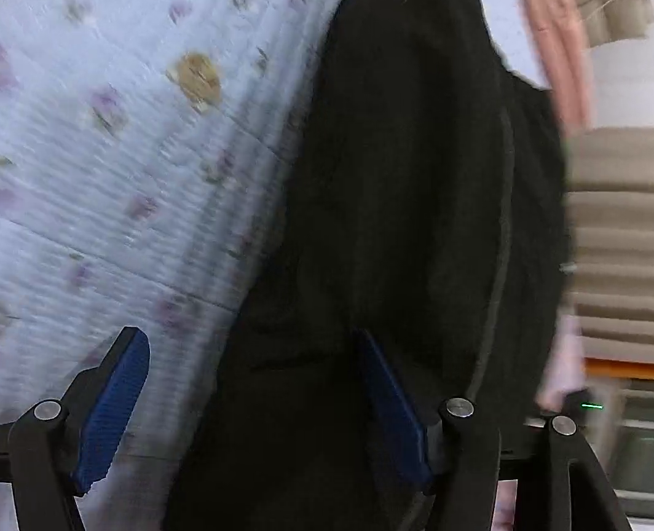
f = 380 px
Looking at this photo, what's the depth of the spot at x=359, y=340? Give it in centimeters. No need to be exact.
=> roughly 12 cm
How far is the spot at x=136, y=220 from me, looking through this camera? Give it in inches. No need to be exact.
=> roughly 4 in
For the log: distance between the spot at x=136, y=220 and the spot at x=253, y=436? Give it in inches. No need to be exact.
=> roughly 3 in
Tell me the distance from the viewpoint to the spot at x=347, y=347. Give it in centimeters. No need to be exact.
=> roughly 12 cm
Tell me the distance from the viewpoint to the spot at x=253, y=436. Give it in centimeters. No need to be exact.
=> roughly 12 cm
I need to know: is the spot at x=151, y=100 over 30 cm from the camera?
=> no
